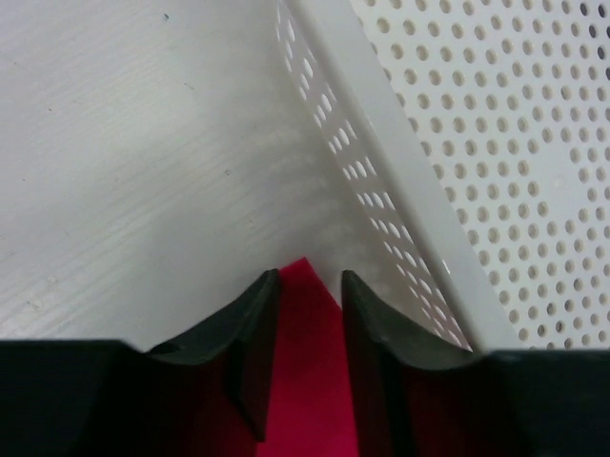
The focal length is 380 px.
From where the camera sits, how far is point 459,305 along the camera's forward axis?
8.4cm

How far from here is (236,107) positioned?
14.8 centimetres

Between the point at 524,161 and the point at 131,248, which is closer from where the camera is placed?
the point at 131,248

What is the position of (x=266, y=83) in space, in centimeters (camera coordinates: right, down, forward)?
(-1.9, -6.1, 15.1)

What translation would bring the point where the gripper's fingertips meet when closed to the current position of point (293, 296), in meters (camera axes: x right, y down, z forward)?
(-0.007, 0.008, 0.007)

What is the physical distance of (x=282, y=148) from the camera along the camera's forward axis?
154mm

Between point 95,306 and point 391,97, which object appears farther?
point 95,306

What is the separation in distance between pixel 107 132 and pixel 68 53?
30 mm

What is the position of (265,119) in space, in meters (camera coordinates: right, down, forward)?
(-0.019, -0.047, 0.152)

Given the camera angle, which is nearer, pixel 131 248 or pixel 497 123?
pixel 131 248

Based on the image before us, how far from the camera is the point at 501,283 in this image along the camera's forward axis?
0.184 metres

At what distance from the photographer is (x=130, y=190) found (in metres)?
0.139

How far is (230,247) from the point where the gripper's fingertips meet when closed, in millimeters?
34

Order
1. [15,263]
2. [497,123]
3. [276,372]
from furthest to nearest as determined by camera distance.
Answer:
[497,123] → [276,372] → [15,263]

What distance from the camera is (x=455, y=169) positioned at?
176 mm

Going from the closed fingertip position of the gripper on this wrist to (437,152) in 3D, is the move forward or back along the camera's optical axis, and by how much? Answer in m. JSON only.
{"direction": "forward", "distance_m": 0.021}

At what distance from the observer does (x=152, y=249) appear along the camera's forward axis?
143 millimetres

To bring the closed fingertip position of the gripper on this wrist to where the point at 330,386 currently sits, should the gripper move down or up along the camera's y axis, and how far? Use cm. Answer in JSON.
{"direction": "down", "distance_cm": 4.9}

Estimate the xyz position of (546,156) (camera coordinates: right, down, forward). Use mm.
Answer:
(119, -40, 189)

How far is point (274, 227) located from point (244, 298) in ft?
0.163

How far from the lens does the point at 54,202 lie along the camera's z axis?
0.133 meters

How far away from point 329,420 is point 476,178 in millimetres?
130

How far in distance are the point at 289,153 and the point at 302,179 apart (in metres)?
0.012

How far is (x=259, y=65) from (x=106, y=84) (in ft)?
0.189

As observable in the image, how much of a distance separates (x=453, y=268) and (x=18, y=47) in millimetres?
157

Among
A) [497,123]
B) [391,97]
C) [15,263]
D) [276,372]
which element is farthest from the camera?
[497,123]

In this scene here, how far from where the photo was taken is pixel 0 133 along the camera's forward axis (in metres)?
0.127
